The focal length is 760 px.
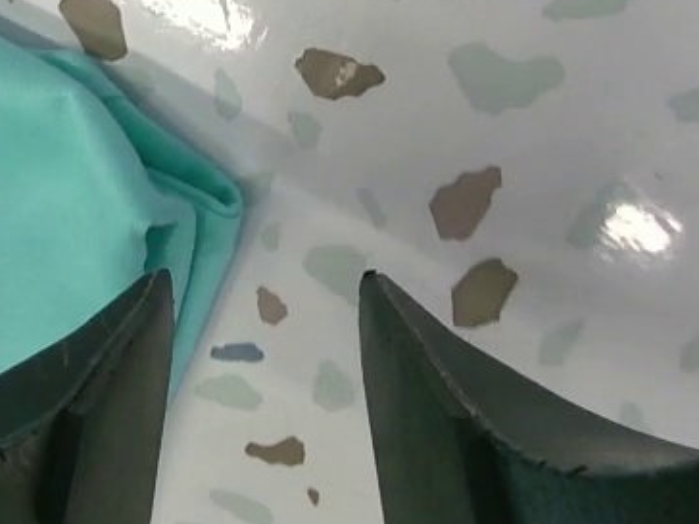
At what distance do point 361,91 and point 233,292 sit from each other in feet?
0.22

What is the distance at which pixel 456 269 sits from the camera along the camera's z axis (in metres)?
0.18

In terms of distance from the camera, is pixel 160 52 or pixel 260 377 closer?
pixel 160 52

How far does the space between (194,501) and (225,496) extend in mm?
13

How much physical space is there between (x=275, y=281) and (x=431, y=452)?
11.4 cm

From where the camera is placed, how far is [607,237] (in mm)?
165

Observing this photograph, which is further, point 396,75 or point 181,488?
point 181,488

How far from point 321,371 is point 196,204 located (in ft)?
0.19

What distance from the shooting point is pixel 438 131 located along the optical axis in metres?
0.16

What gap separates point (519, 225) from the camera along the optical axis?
0.554 feet

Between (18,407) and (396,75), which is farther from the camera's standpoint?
(396,75)

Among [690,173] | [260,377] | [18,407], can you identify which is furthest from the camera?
[260,377]

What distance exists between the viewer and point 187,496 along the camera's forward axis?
0.24 m

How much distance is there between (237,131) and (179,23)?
0.093 feet

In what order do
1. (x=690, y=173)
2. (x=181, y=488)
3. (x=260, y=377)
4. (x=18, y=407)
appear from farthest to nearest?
(x=181, y=488)
(x=260, y=377)
(x=690, y=173)
(x=18, y=407)

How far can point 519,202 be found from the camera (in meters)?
0.17

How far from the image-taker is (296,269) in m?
0.19

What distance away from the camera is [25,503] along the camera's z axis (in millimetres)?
60

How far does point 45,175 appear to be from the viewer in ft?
0.58

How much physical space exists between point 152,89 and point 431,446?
12.5cm

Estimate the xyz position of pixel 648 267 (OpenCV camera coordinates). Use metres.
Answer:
(0.062, 0.001, 0.166)

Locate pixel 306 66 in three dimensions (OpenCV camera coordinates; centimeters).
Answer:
(-1.0, -4.3, 16.5)

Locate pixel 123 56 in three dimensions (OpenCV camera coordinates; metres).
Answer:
(-0.055, -0.050, 0.176)
